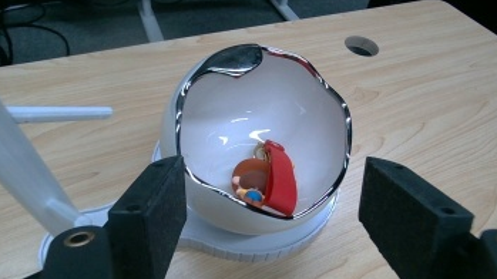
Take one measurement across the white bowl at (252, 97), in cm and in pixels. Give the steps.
Real size ~ 11.8 cm
Opposite edges: (191, 71), (319, 211)
Size in pixels = sqrt((319 - 191)**2 + (211 - 71)**2) = 190 px
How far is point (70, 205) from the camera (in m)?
0.177
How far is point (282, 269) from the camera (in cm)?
24.0
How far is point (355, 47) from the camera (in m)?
0.435
